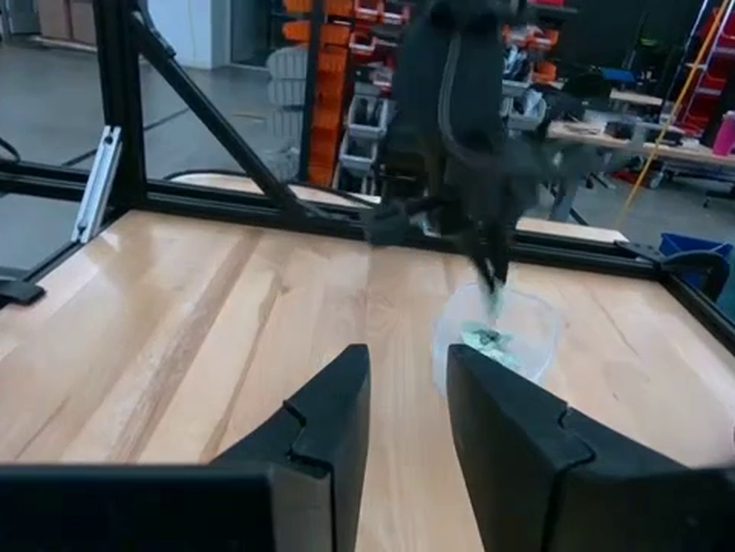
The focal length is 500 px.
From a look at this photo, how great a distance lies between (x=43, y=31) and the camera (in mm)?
4917

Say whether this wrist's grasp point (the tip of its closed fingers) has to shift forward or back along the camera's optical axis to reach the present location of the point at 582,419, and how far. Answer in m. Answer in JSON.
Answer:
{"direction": "back", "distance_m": 0.039}

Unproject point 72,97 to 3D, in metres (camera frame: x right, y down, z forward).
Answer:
(-2.375, -1.435, 3.909)

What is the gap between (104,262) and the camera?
20.46 inches

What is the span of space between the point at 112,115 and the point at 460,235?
0.466 meters

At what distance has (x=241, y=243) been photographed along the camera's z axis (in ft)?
1.984

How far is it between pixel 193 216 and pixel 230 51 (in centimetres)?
502.2

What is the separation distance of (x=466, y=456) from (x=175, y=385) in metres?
0.332

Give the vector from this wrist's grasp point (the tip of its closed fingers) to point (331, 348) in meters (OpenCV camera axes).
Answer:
(-0.041, 0.046, 0.334)

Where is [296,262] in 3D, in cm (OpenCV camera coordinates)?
(-8.4, -1.5, 58.0)

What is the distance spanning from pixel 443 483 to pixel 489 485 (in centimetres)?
27.2

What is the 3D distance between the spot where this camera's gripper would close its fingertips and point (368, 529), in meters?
0.226

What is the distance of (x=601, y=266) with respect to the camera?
664 millimetres

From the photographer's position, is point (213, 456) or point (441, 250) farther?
point (441, 250)

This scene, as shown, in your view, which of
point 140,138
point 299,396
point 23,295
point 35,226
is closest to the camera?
point 299,396

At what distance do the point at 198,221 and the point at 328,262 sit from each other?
19.0cm

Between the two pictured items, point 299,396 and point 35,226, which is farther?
point 35,226

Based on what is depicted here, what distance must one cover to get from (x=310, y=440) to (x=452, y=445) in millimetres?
323

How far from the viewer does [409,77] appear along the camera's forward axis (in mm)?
281

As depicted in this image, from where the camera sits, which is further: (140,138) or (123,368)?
(140,138)

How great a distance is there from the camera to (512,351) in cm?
47.6

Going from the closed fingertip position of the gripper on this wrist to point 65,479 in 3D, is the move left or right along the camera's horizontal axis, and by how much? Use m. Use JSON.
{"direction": "left", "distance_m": 0.030}

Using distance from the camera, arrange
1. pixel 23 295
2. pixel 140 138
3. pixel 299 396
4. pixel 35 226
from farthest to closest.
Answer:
pixel 35 226 > pixel 140 138 > pixel 23 295 > pixel 299 396

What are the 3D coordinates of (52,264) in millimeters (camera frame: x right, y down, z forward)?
(-326, -12, 502)

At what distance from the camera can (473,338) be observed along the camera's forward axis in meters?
0.479

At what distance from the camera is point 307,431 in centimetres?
6.6

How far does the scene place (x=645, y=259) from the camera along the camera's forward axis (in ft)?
2.213
